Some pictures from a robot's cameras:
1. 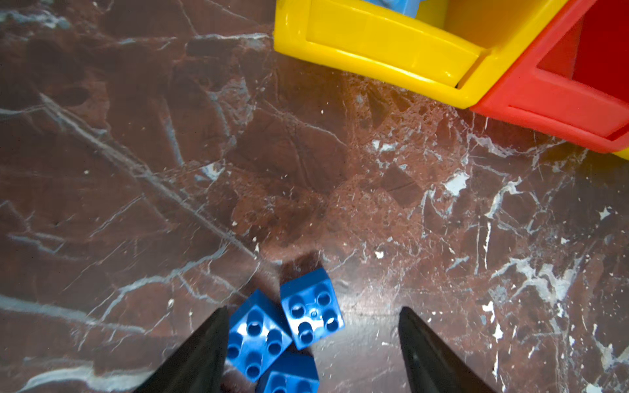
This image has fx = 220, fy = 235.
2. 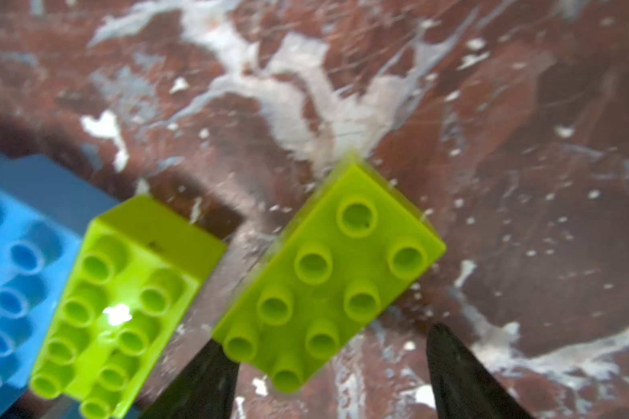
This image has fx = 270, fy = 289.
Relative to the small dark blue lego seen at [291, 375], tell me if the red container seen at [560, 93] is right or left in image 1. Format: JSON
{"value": "right"}

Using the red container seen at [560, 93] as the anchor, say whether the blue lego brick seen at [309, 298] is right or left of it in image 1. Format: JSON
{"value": "left"}

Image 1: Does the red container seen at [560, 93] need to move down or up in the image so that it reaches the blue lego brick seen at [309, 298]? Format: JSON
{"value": "down"}

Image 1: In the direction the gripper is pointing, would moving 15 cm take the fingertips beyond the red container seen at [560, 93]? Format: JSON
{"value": true}

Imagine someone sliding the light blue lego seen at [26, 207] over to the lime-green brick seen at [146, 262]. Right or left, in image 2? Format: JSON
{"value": "right"}

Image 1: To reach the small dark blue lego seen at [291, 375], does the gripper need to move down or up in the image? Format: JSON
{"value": "down"}

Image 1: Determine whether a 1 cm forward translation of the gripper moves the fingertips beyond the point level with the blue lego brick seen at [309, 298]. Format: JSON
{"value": false}

